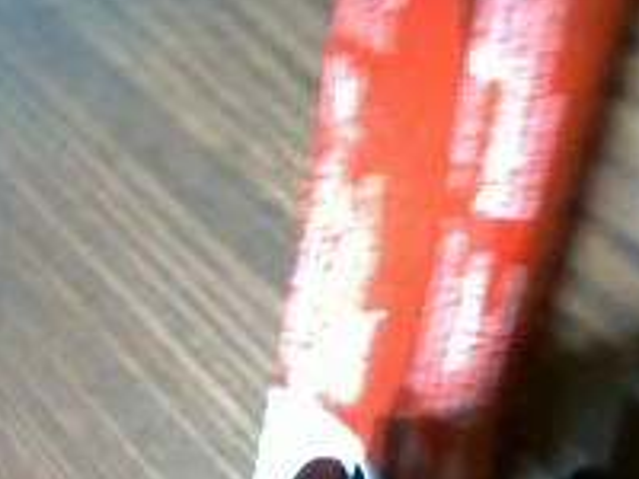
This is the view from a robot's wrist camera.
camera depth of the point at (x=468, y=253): 9.2 cm
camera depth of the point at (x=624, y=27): 8.2 cm
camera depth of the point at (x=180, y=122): 12.8 cm
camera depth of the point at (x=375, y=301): 10.0 cm
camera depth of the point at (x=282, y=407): 11.5 cm
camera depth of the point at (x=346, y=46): 9.5 cm
